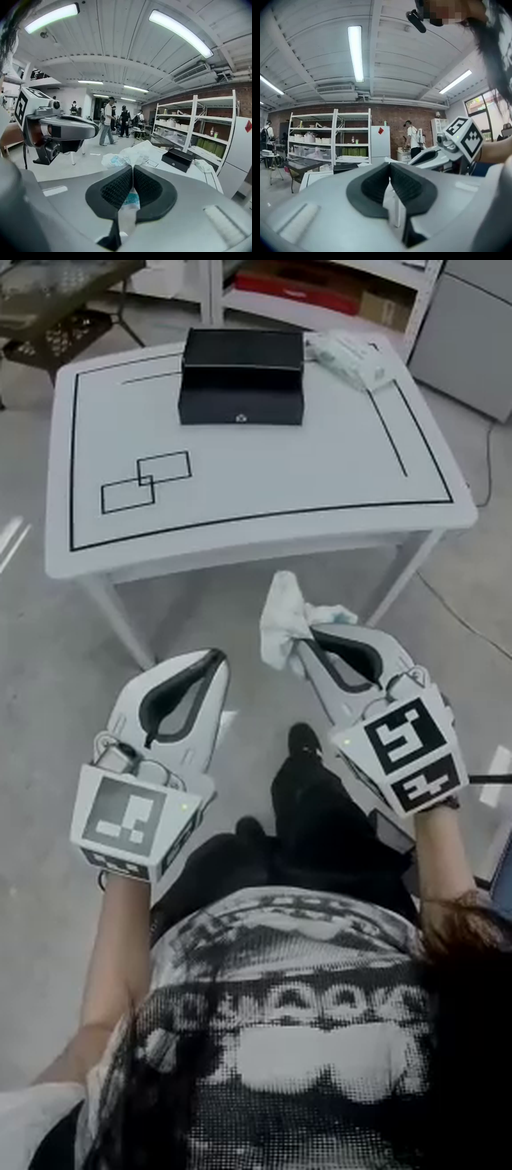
So how far is point [95, 66] from the black box located at [179, 159] (centimeters)? -> Measured point to point, point [95, 66] and the black box located at [179, 159] are 370 cm apart.
Say the depth of the black box located at [179, 159]. Answer in centimeters. -> The black box located at [179, 159] has a depth from the camera of 57 cm.
What is the distance between point [194, 141] and point [183, 143], measured point to point (centimeters)? -> A string stretched from point [194, 141] to point [183, 143] would measure 45 cm.
Which is farther away in this picture, point [95, 66] or point [183, 143]? -> From the camera's viewpoint, the farther of point [95, 66] and point [183, 143] is point [95, 66].
